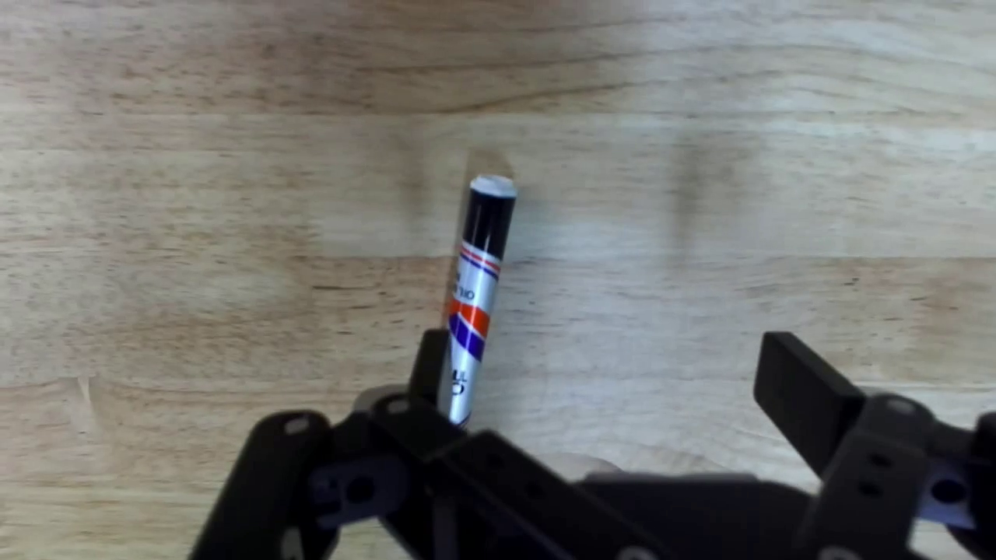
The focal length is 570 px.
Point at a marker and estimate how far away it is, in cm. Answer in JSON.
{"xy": [492, 189], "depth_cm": 18.7}
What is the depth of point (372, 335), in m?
0.222
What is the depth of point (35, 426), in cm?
23.9
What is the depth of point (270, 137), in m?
0.196
